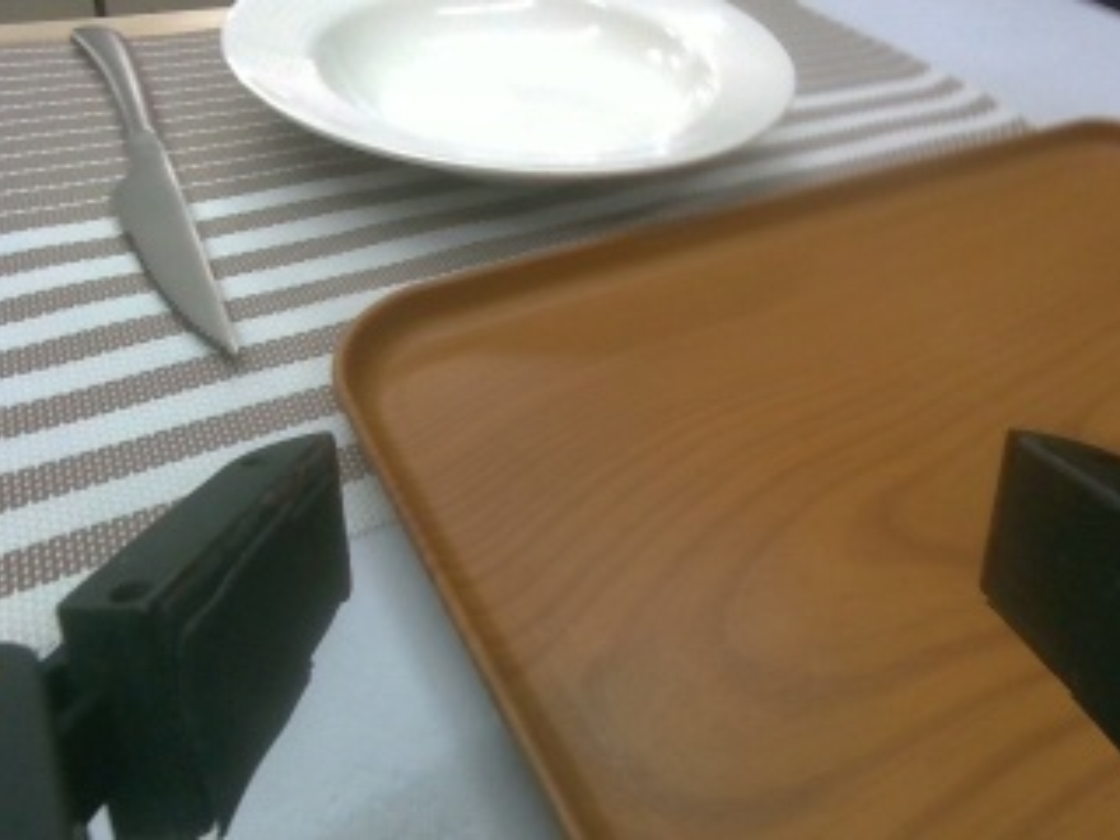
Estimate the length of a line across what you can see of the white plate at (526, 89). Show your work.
Real size ≈ 18.7 cm
Opposite edges: (250, 89), (792, 89)
Size in the image = 792 - 250 = 542 px
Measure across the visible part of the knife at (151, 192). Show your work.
Real size ≈ 2.0 cm
Opposite edges: (113, 207), (175, 184)
Size in the image = sqrt((175 - 113)^2 + (207 - 184)^2) = 66 px
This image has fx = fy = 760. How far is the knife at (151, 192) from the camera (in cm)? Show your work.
Depth = focal length * real size / size in the image = 760 * 2.0 / 66 = 23.0 cm
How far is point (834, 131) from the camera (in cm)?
33.5
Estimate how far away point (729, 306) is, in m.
0.234
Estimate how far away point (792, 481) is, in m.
0.189
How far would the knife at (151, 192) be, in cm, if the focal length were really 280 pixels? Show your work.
Depth = focal length * real size / size in the image = 280 * 2.0 / 66 = 8.5 cm
